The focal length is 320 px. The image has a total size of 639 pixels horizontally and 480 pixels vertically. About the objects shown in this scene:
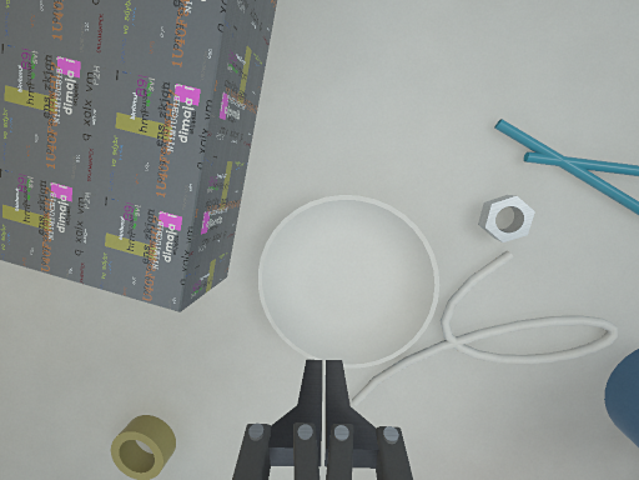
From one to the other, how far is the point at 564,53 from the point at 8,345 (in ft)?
1.567

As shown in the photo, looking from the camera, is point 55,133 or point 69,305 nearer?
point 55,133

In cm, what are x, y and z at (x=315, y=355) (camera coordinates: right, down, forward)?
(-0.3, 8.1, 22.7)

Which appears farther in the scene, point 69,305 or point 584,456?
point 69,305

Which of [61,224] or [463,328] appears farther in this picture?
[463,328]

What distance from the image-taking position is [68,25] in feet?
0.522

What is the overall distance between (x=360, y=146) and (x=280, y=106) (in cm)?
6.0

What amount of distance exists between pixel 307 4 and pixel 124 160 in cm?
14.7

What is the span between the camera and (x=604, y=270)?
0.211 meters

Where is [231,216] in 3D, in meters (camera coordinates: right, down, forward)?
(-0.060, -0.016, 0.223)

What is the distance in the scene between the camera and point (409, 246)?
212 mm

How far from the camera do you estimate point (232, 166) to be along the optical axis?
20.3 cm

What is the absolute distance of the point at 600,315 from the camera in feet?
0.712

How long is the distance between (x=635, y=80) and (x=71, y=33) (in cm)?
30.8

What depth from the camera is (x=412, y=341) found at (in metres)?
0.215

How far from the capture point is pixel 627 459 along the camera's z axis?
0.767 feet

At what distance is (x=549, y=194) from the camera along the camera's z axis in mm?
207

